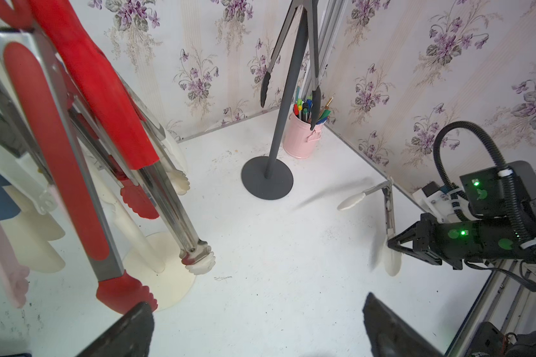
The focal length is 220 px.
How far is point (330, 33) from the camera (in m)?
0.685
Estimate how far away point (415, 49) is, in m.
0.548
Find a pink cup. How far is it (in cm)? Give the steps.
Position in the image: (300, 140)
Endpoints: (297, 158), (305, 122)
Size in pixels = sqrt((305 - 297)**2 + (158 - 122)**2) = 37 px
Physical size ~ 10.6 cm
Distance from the camera = focal length * physical size / size in pixels = 220 * 10.6 / 37 = 63.0 cm
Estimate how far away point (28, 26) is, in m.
0.098
